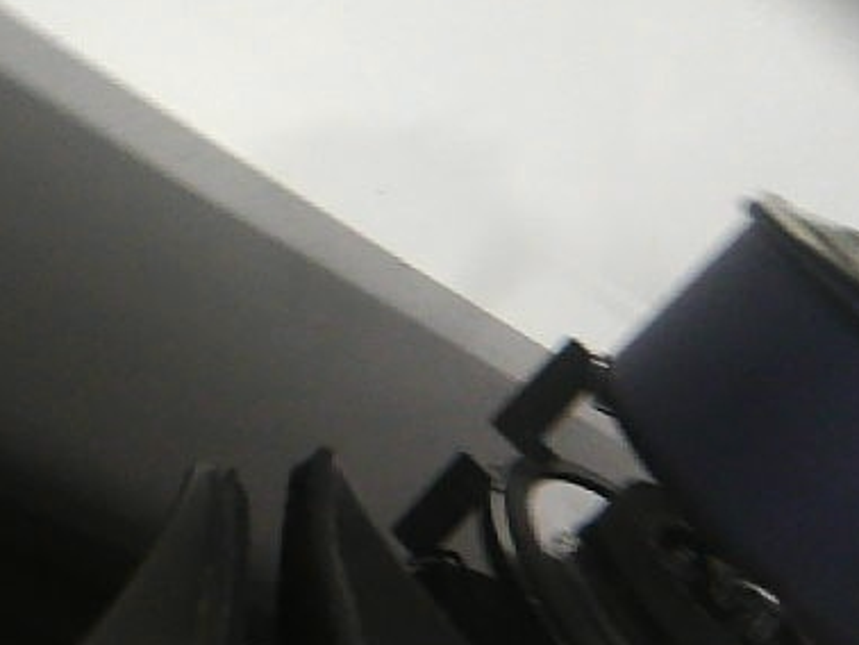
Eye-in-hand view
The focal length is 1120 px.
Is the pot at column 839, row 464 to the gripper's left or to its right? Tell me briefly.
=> Right for the pot at column 839, row 464.
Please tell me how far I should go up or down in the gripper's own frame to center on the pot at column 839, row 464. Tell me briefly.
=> It's 11.1 cm down.
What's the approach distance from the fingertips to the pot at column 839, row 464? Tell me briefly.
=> That'd be 18.9 cm.
